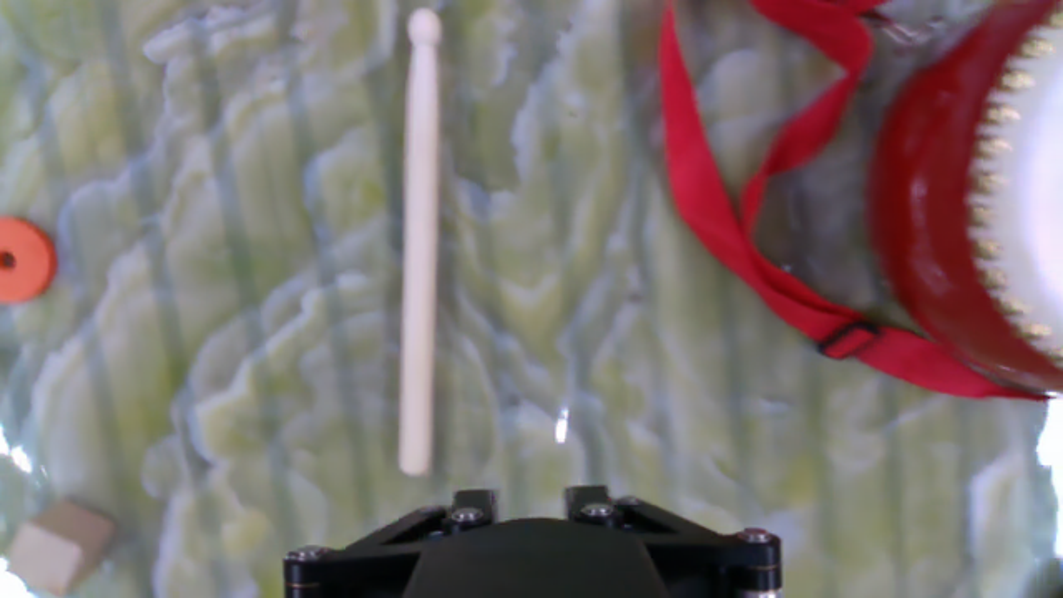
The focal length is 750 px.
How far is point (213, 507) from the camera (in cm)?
38.3
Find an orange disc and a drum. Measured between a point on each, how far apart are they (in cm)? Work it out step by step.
Orange disc: at (27, 249), depth ≈ 35.7 cm
Drum: at (965, 210), depth ≈ 28.3 cm
Gap across the image ≈ 40.3 cm
Depth gap = 35.7 - 28.3 = 7.4 cm
Distance = √(gap across the image² + depth gap²) = √(40.3² + 7.4²) = 41.0 cm
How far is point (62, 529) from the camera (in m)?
0.357
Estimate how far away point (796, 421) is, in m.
0.393
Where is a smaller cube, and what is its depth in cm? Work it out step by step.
Pixel: (60, 542)
Opposite edges: (20, 528), (96, 566)
Size in pixels = √((96 - 20)² + (566 - 528)²) = 85 px
True size ≈ 3.9 cm
Distance = focal length · true size / size in pixels = 750 · 3.9 / 85 = 34.4 cm
